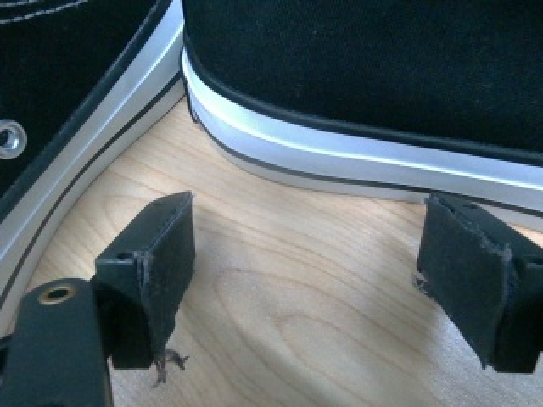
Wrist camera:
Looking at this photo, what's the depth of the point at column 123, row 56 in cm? About 11.0 centimeters.
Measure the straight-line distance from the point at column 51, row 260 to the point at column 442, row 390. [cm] About 11.6 centimeters.
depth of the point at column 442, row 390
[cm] About 9.2 centimeters.
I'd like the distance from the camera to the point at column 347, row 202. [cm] About 11.8 centimeters.
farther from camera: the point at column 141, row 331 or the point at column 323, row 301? The point at column 323, row 301.
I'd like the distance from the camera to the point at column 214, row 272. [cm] About 10.8 centimeters.
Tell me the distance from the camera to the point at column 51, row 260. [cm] About 11.3 centimeters.
